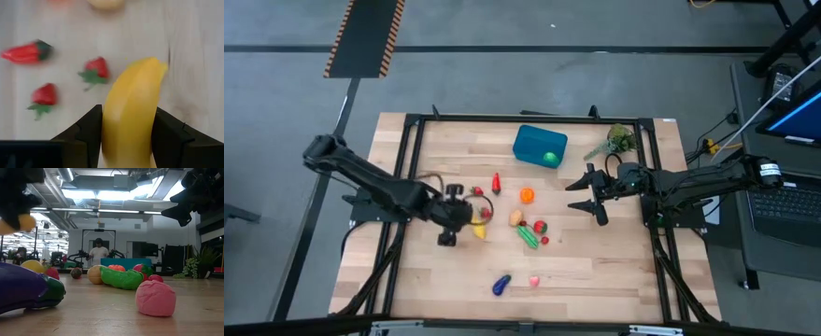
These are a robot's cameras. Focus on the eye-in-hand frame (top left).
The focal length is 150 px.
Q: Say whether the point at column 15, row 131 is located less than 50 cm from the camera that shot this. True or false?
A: true
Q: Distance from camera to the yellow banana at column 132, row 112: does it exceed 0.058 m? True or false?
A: true
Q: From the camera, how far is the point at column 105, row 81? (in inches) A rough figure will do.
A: I'd estimate 9 in.
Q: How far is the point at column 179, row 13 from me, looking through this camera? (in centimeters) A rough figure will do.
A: Estimated at 22 cm.
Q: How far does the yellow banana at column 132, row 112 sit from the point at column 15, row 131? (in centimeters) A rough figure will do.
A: ~23 cm
